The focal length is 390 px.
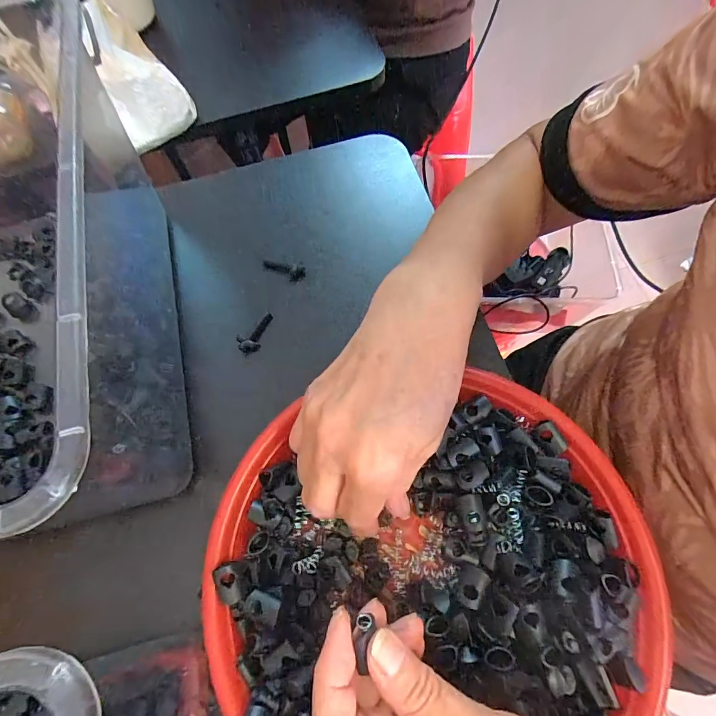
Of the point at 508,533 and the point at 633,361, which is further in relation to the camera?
the point at 633,361

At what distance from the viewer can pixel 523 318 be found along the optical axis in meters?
0.73

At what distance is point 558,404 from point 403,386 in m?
0.27

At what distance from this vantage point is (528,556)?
0.22 metres

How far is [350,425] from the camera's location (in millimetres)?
175

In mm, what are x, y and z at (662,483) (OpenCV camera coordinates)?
(206, 86, 268)

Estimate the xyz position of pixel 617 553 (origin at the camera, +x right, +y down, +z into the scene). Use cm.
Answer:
(14.2, 10.8, 21.5)

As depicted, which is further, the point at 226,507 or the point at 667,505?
the point at 667,505

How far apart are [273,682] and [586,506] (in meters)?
0.19

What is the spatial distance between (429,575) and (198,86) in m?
0.73

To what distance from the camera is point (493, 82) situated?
0.84 m

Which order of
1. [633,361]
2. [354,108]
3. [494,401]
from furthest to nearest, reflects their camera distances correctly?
[354,108] → [633,361] → [494,401]

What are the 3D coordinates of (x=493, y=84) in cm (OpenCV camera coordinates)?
(28.3, -57.0, 84.4)

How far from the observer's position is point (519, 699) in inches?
7.56

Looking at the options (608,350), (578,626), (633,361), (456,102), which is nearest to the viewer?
(578,626)

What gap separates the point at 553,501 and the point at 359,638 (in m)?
0.14

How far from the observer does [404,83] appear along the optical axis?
0.65 metres

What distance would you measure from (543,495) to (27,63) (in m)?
0.63

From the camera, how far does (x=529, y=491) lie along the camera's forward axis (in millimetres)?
229

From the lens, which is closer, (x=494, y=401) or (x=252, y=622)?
(x=252, y=622)

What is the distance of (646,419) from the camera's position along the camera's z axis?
283 mm

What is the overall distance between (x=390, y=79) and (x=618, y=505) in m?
0.66

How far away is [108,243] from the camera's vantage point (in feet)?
1.04
